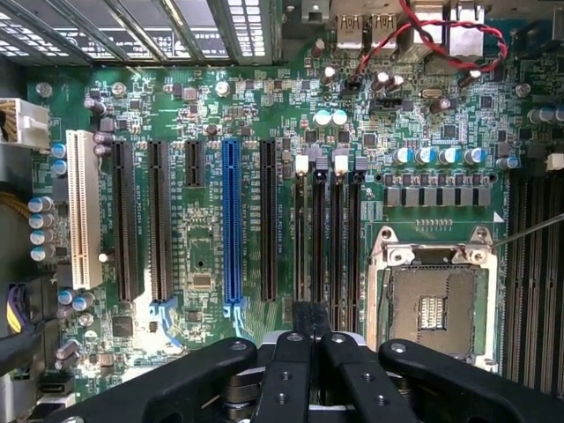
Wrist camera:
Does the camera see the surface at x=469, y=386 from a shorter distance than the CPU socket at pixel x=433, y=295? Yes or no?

yes

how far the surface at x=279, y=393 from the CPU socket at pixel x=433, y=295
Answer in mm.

154 millimetres

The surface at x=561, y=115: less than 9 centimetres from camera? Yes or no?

no

